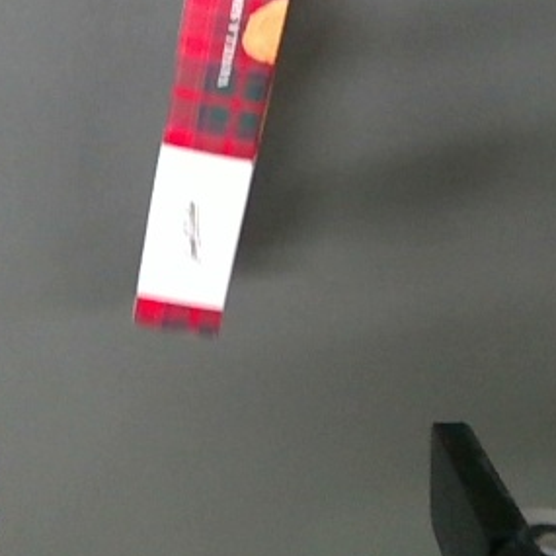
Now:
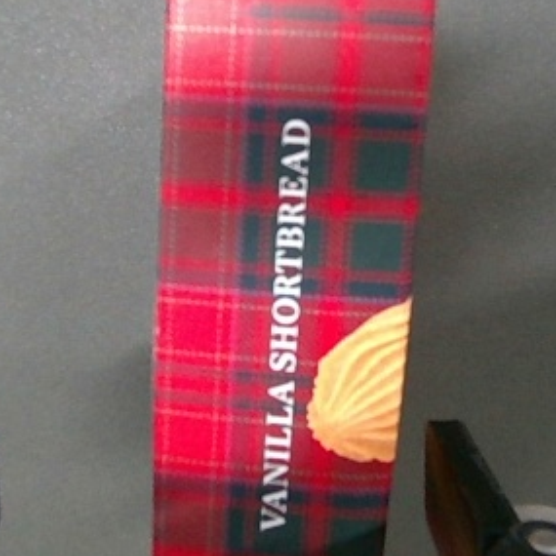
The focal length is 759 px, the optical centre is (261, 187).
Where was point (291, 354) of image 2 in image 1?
[238, 15]
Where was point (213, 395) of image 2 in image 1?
[204, 28]
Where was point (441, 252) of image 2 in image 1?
[316, 8]
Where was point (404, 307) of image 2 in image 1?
[286, 1]
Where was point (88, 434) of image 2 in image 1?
[107, 89]
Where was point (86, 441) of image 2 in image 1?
[106, 93]
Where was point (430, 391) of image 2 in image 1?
[299, 85]
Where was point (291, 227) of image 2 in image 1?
out of view
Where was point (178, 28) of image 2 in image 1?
out of view
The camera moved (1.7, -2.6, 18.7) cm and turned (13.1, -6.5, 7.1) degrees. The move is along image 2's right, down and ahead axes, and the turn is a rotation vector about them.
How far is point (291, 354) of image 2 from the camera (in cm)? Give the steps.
Same point in image 1: (238, 15)
Lens distortion: small
Without the rotation = (238, 15) rotated by (-13.1, 6.5, -7.1) degrees = (314, 190)
Shift in y = 190 − 354 = -164 px
Pixels from centre = 190 − 187 = 3 px
Depth = (focal length × move down − pixels from centre × move ahead) / shift = (759 × (-2.6) − 3 × 18.7) / (-164) = (-1973.4 − 56.1) / (-164) = -2029.5 / (-164) = 12.4 cm
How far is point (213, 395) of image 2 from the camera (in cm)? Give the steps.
Same point in image 1: (204, 28)
Lens distortion: small
Without the rotation = (204, 28) rotated by (-13.1, 6.5, -7.1) degrees = (283, 206)
Shift in y = 206 − 395 = -189 px
Pixels from centre = 206 − 187 = 19 px
Depth = (focal length × move down − pixels from centre × move ahead) / shift = (759 × (-2.6) − 19 × 18.7) / (-189) = (-1973.4 − 355.3) / (-189) = -2328.7 / (-189) = 12.3 cm
